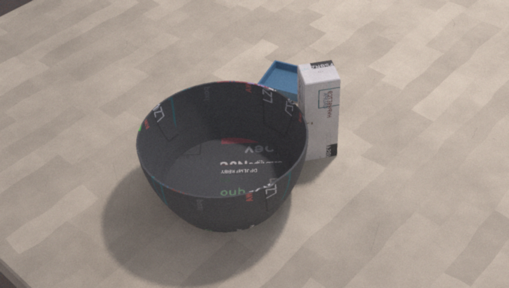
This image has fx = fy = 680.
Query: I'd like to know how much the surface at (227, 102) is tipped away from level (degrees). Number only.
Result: 78
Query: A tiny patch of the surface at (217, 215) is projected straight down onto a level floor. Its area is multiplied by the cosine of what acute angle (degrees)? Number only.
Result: 77
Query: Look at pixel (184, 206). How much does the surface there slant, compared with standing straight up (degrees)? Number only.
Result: 10
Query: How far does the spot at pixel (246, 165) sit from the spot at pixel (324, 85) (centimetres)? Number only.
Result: 11
